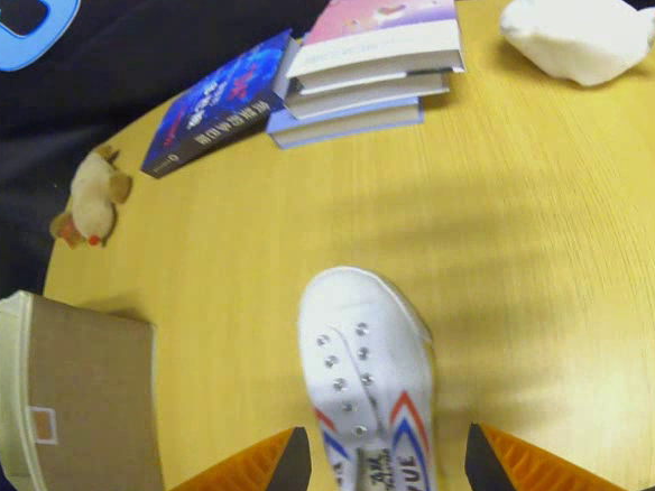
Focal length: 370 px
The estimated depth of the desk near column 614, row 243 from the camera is 211 millimeters.
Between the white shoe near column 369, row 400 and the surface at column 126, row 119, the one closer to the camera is the white shoe near column 369, row 400.
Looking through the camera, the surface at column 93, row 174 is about 572 millimeters away.
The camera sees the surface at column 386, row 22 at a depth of 313 millimeters.
